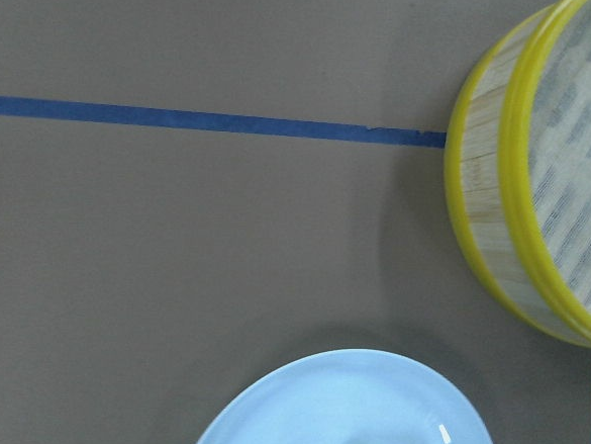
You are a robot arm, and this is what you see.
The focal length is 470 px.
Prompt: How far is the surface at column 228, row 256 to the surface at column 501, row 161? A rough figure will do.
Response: 15 cm

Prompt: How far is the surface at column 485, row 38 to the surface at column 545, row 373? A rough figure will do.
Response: 21 cm

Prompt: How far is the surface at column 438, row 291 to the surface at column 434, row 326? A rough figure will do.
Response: 2 cm

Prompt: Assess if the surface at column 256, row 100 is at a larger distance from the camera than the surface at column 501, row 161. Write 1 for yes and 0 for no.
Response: 1

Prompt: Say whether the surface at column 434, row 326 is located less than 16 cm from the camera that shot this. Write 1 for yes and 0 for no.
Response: 0

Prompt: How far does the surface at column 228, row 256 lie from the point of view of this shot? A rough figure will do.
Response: 26 cm

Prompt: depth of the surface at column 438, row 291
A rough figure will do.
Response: 28 cm

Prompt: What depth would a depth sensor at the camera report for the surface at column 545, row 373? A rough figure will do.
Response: 30 cm

